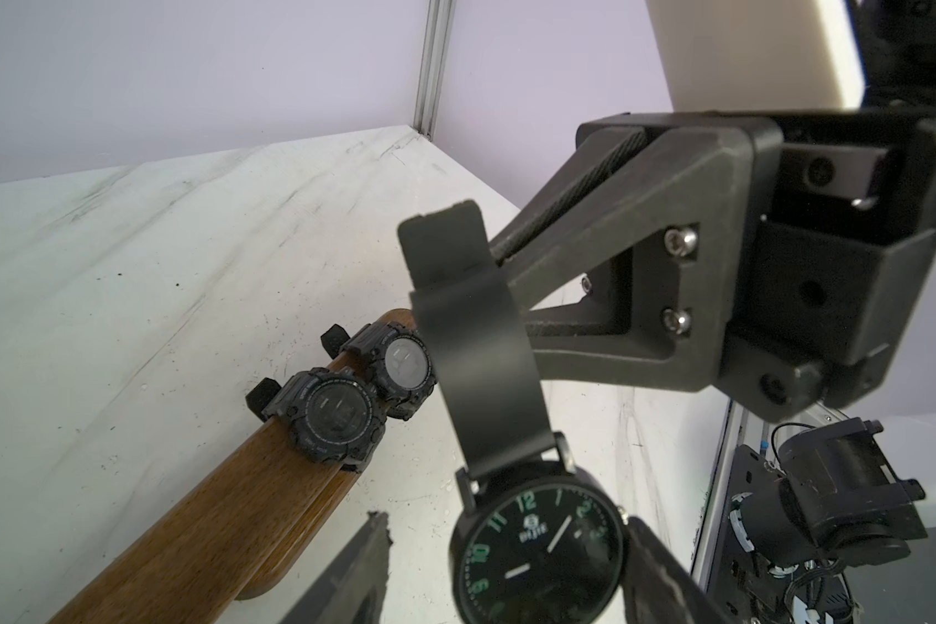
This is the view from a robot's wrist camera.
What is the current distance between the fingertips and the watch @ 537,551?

1.9 centimeters in a straight line.

